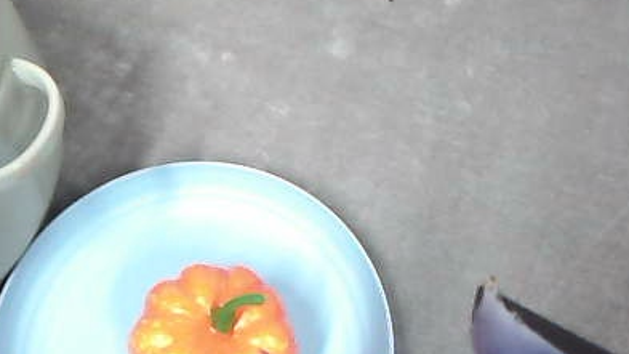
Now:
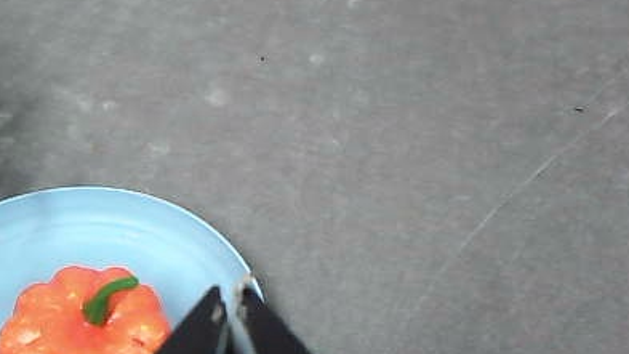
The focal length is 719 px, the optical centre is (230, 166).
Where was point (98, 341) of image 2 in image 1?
[226, 350]
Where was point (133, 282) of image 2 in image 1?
[259, 296]
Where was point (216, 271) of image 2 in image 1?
[337, 257]
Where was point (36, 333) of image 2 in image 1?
[167, 339]
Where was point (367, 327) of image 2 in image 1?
hidden
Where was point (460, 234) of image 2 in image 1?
[598, 222]
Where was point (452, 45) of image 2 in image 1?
out of view
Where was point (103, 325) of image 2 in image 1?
[230, 334]
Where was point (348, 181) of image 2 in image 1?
[478, 154]
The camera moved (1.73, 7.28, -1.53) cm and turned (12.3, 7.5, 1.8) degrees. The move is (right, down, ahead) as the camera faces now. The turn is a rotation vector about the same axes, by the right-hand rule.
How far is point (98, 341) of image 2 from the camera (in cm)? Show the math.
In image 1: (226, 350)
Lens distortion: small
Corrected for the turn = (226, 350) rotated by (-12.3, -7.5, -1.8) degrees = (135, 531)
Parallax in y = 531 − 341 = 190 px
Pixels from centre = 531 − 166 = 365 px
Depth = (focal length × move down − pixels from centre × move ahead) ÷ parallax = (719 × 7.28 − 365 × (-1.53)) ÷ 190 = (5234.32 − (-558.45)) ÷ 190 = 5792.77 ÷ 190 = 30.5 cm
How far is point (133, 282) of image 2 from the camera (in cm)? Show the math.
In image 1: (259, 296)
Lens distortion: small
Corrected for the turn = (259, 296) rotated by (-12.3, -7.5, -1.8) degrees = (170, 466)
Parallax in y = 466 − 282 = 184 px
Pixels from centre = 466 − 166 = 300 px
Depth = (focal length × move down − pixels from centre × move ahead) ÷ parallax = (719 × 7.28 − 300 × (-1.53)) ÷ 184 = (5234.32 − (-459)) ÷ 184 = 5693.32 ÷ 184 = 30.9 cm
